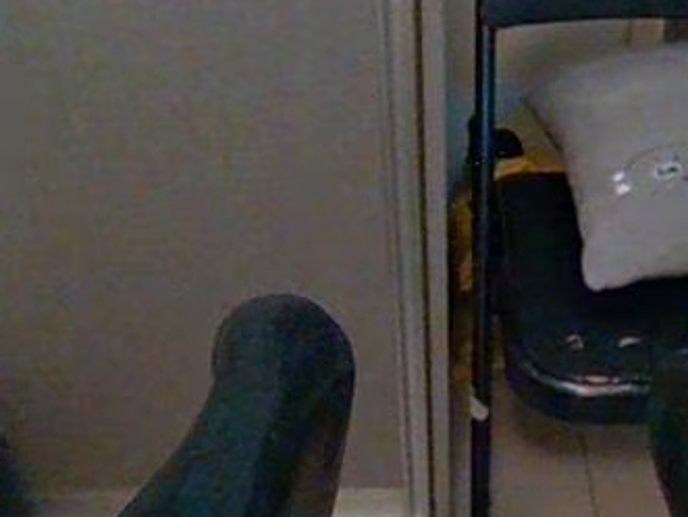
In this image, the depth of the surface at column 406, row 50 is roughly 659 millimeters.
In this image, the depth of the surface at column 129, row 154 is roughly 759 millimeters.
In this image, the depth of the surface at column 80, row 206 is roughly 792 millimeters.
